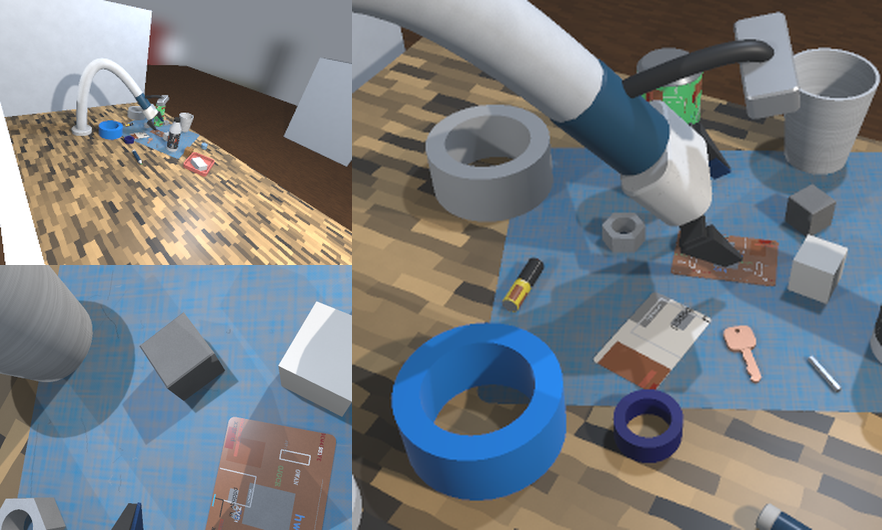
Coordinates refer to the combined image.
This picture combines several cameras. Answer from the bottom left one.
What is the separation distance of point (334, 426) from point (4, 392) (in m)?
0.206

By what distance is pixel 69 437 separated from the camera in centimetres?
21.6

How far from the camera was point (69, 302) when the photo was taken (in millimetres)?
201

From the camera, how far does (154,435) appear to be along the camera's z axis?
7.83 inches

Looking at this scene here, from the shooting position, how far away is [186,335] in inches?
6.88

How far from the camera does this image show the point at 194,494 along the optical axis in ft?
0.602

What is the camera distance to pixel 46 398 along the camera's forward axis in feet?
0.751

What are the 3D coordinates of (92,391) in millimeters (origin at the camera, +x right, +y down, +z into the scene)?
(-51, -3, 219)

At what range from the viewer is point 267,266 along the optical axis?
0.201 m

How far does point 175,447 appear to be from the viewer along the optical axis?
19.3cm

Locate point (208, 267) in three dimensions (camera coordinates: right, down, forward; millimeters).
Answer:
(20, -78, 213)

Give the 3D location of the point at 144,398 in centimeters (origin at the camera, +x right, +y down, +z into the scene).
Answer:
(-1.8, 0.0, 20.6)

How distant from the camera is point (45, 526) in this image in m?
0.189
